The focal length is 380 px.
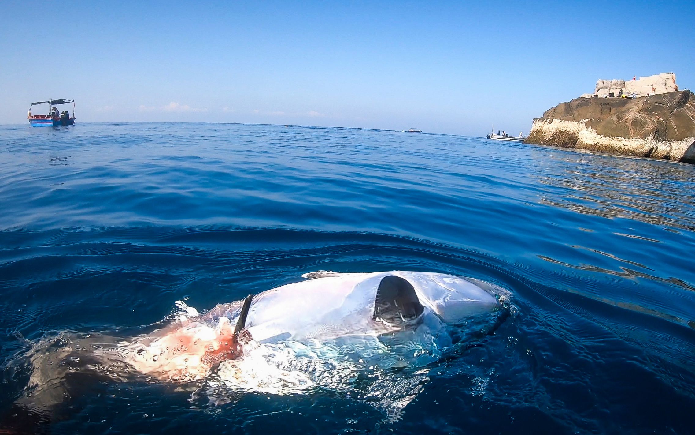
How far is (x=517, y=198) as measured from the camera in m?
10.0

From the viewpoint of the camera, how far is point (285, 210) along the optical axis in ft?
24.6

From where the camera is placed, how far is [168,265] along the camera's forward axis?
4.78 meters

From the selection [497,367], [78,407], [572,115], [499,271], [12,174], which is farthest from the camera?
[572,115]

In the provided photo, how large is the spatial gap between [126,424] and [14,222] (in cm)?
573

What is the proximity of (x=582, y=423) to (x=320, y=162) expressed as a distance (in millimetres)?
13183

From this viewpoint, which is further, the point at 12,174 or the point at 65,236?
the point at 12,174

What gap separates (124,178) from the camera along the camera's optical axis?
10.1 meters

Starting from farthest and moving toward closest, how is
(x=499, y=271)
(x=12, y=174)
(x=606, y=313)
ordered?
(x=12, y=174)
(x=499, y=271)
(x=606, y=313)

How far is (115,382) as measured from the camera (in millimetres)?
2656

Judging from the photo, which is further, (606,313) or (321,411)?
(606,313)

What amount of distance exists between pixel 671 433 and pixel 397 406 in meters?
1.75

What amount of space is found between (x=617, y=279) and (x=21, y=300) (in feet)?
22.4

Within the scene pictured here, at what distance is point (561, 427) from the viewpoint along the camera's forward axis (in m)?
2.48

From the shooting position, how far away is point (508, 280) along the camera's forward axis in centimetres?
470

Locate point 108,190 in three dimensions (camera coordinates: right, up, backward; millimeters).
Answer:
(-5406, 608, -8703)

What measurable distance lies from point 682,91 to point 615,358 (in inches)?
1350

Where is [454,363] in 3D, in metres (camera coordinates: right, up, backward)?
(0.82, -1.12, -2.96)

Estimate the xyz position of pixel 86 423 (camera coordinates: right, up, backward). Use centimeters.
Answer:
(-161, -127, -238)

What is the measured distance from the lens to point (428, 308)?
2.93m

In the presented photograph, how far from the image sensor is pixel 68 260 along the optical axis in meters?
4.75

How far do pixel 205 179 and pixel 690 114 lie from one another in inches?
1188

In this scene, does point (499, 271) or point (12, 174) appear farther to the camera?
point (12, 174)
